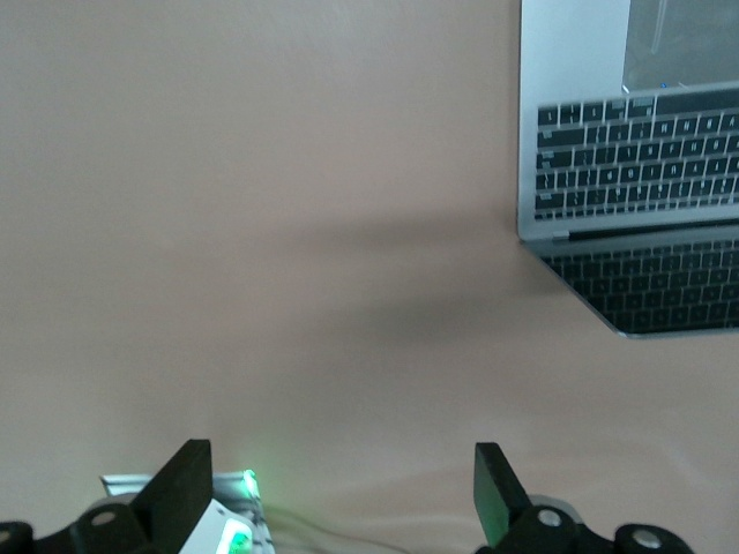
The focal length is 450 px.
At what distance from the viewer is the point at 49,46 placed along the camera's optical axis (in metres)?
0.373

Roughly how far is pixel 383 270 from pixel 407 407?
0.548 ft

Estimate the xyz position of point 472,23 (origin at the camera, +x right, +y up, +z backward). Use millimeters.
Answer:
(81, 211, -361)

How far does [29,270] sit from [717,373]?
73.1 cm

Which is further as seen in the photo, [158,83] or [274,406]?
[274,406]

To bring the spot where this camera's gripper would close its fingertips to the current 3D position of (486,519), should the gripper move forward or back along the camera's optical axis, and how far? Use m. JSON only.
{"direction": "back", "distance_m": 0.032}

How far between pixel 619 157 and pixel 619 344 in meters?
0.197

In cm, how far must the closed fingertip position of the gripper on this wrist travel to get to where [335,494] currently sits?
44.3

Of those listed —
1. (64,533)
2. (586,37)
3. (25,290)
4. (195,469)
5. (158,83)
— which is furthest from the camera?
(25,290)

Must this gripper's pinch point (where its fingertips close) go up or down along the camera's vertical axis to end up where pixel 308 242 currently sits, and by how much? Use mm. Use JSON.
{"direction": "up", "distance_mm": 100}

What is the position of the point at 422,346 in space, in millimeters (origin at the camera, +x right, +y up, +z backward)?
(52, -69, -474)

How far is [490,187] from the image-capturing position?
41.1 cm

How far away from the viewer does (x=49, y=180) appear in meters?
0.415

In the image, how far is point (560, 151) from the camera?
0.393m

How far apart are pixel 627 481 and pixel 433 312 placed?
0.336 metres

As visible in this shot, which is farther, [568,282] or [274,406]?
[274,406]

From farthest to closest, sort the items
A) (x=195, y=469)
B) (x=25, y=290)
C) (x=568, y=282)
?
1. (x=25, y=290)
2. (x=568, y=282)
3. (x=195, y=469)

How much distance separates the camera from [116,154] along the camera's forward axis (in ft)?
1.327

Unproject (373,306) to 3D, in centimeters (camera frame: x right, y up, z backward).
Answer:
(0.0, -2.5, -45.8)

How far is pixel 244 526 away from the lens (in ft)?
1.864

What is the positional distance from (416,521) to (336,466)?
13.3 centimetres

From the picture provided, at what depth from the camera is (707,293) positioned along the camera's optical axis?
11.10 inches

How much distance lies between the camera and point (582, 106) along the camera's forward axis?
1.240 feet

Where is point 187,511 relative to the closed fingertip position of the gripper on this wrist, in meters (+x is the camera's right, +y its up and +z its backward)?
(-0.044, -0.005, 0.034)

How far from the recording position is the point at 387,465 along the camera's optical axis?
1.760ft

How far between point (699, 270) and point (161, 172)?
1.480 ft
